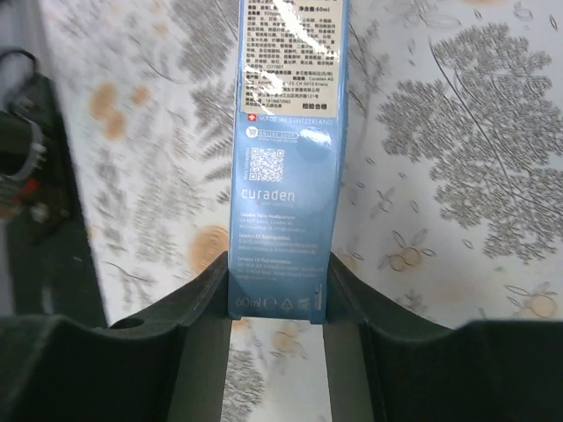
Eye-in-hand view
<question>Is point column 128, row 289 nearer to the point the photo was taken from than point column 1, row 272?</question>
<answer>yes</answer>
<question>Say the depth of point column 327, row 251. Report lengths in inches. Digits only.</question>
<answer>4.7</answer>
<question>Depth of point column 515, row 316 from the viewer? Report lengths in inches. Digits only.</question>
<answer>6.3</answer>
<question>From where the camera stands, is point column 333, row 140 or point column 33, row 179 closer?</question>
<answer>point column 333, row 140</answer>
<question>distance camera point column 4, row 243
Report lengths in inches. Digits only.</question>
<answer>14.8</answer>
